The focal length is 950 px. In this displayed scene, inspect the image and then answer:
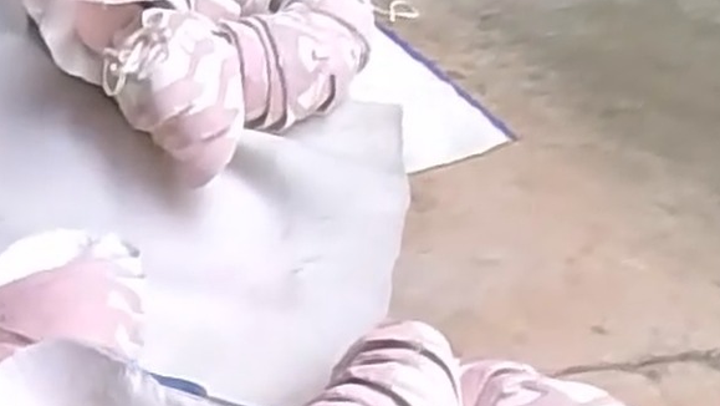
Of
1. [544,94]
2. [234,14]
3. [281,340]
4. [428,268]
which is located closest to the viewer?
[281,340]

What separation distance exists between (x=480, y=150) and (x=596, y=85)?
0.332 m

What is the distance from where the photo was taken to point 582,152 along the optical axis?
1.427 metres

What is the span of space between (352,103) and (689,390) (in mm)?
613

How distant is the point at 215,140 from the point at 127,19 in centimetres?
23.7

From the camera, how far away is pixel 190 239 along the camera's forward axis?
114.6 cm

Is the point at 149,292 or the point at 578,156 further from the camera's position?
the point at 578,156

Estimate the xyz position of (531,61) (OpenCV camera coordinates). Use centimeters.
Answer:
(29.3, -24.2, 165.9)

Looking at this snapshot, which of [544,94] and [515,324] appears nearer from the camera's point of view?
[515,324]

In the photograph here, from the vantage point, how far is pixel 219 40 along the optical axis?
1.242 meters

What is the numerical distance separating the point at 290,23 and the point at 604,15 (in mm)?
791

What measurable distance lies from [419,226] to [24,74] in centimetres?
64.4

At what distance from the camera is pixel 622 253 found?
49.55 inches

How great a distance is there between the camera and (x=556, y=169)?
1.394m

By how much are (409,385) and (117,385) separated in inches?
17.19

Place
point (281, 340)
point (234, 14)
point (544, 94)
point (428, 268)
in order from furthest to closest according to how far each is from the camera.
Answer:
point (544, 94) → point (234, 14) → point (428, 268) → point (281, 340)

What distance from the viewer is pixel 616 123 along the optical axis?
4.898ft

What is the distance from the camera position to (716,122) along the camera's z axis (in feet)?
5.246

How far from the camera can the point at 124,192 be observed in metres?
1.211

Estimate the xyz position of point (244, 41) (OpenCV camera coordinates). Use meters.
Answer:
(-0.156, -0.216, 1.267)

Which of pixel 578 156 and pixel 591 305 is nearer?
pixel 591 305

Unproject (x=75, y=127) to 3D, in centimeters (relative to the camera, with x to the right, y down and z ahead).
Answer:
(-40.6, -10.7, 132.9)

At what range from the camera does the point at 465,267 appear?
3.857 feet
